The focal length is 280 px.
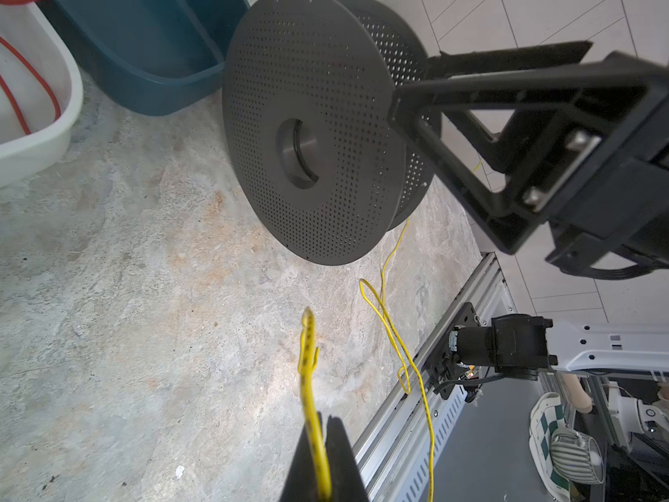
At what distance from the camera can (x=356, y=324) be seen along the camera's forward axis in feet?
1.265

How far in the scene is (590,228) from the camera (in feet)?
0.375

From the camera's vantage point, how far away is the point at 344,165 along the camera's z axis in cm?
21.9

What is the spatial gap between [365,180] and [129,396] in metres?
0.244

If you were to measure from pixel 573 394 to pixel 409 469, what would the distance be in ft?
2.299

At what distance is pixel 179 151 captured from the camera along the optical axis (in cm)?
27.9

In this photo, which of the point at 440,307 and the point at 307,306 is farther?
the point at 440,307

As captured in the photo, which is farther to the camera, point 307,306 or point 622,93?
point 307,306

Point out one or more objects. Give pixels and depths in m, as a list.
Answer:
- dark grey spool [277, 87]: 0.224 m

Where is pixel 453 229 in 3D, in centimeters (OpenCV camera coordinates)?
(25.7, -4.2, 63.3)

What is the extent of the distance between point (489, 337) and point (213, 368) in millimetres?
420

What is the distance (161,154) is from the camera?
0.874 feet

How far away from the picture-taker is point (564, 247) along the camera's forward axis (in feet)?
0.407

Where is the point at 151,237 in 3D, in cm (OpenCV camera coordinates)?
(-16.6, -1.1, 24.5)

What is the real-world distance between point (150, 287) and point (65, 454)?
0.401ft

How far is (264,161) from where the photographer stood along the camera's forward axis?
270 millimetres

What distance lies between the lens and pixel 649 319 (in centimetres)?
61.2

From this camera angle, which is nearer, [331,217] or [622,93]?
[622,93]
